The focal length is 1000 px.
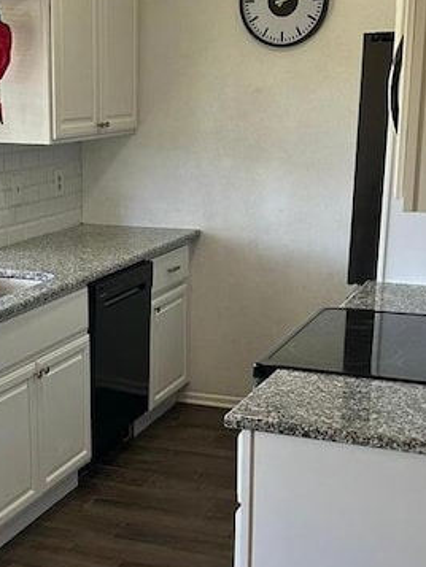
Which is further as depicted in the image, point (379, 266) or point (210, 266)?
point (210, 266)

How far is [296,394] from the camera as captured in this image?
7.94 ft

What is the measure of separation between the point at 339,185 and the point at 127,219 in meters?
1.08

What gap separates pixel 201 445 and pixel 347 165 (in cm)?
145

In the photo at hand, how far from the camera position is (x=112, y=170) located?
5091 mm

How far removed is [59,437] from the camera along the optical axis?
3.79m

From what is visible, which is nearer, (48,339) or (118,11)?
(48,339)

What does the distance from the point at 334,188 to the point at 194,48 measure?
95cm

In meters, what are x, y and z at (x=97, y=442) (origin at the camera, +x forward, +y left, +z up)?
(4.12, 0.48, -0.66)

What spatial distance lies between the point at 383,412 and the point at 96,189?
10.2ft

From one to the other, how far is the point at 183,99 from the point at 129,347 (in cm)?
133

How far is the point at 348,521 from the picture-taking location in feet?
7.22

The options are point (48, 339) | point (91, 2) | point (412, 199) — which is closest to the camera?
point (412, 199)

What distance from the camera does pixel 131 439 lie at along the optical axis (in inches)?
181

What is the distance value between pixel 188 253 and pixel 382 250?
143cm

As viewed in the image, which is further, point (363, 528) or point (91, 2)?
point (91, 2)

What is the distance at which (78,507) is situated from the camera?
3.87 m

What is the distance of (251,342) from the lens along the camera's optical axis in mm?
5002

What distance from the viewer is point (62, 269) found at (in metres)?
3.96

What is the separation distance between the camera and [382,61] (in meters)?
4.12

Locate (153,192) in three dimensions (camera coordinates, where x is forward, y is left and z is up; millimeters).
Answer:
(5047, 301, 449)

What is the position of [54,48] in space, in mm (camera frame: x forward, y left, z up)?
(4143, 650, 959)

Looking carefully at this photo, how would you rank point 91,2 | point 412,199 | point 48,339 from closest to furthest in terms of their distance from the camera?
1. point 412,199
2. point 48,339
3. point 91,2
